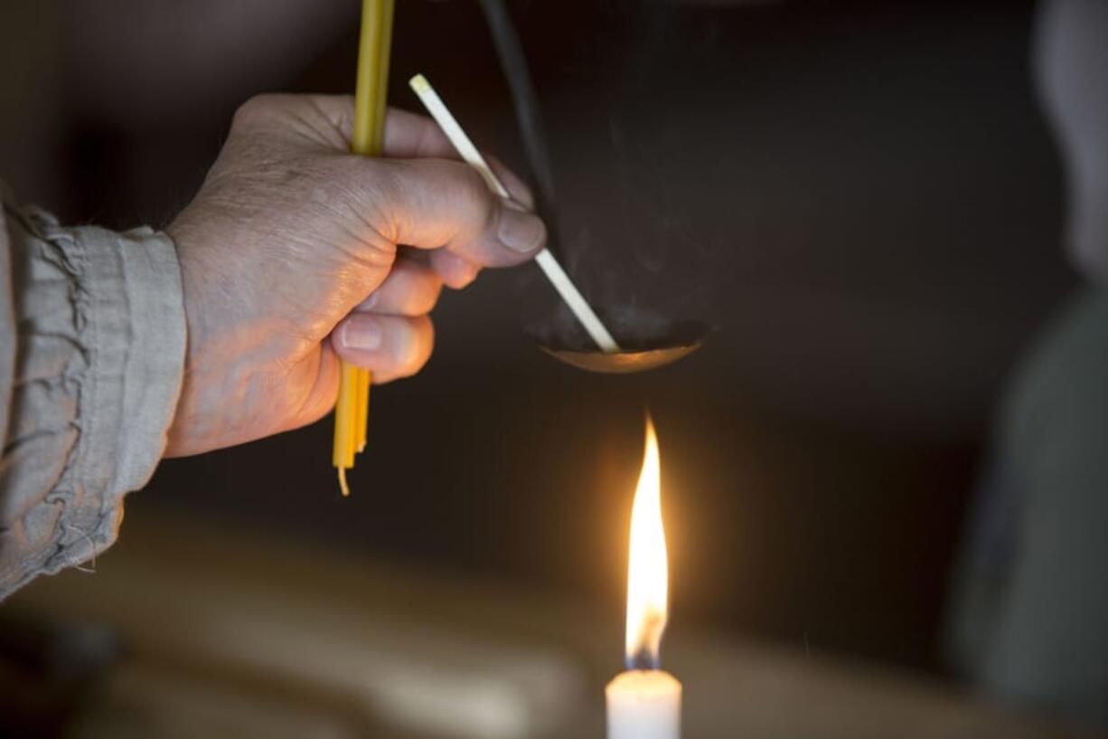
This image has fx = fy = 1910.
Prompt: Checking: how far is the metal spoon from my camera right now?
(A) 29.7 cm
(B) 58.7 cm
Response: (B)

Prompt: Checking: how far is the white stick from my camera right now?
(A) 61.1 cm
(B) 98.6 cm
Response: (A)

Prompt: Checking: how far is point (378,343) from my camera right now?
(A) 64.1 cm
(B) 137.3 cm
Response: (A)

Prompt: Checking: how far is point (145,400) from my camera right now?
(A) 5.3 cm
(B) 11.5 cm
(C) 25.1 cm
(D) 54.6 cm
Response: (D)

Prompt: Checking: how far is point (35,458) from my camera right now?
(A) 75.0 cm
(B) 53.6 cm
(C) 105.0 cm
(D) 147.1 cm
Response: (B)

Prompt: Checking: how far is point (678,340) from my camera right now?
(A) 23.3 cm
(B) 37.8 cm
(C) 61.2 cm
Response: (C)

